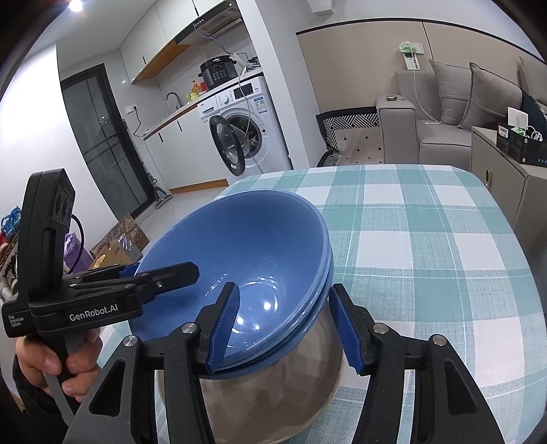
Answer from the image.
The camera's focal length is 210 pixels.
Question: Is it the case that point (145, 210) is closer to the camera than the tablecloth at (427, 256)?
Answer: no

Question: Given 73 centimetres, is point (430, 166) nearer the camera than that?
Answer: yes

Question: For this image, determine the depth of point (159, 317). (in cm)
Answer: 15.0

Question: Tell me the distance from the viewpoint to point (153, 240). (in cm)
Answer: 158.9

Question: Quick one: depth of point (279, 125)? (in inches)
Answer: 50.1

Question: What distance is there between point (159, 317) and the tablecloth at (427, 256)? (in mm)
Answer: 308

